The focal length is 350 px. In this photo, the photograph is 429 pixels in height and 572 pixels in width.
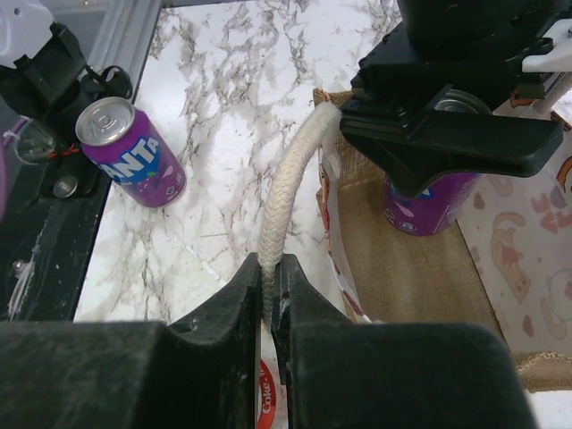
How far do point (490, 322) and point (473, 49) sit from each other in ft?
0.843

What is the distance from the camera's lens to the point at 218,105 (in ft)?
1.490

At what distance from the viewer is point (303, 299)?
0.093 meters

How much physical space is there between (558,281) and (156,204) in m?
0.364

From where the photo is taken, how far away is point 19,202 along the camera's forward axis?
421 millimetres

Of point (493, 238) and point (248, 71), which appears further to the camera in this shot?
point (248, 71)

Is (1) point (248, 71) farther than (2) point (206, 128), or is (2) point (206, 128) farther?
(1) point (248, 71)

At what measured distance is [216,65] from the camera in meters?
0.487

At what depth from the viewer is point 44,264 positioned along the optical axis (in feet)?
1.262

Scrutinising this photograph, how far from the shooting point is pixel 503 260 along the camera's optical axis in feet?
0.959

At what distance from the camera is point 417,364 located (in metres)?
0.032

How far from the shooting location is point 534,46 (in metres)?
0.119

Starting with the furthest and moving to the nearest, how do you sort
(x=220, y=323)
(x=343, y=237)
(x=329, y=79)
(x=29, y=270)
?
(x=329, y=79)
(x=29, y=270)
(x=343, y=237)
(x=220, y=323)

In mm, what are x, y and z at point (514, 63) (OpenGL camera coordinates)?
(79, 53, -121)

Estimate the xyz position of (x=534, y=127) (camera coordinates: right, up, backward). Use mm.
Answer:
(88, 32, -124)

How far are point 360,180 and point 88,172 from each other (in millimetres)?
324

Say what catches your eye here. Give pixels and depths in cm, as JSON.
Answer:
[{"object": "bag", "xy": [402, 268], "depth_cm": 33.6}, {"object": "held can", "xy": [429, 206], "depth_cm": 25.3}]
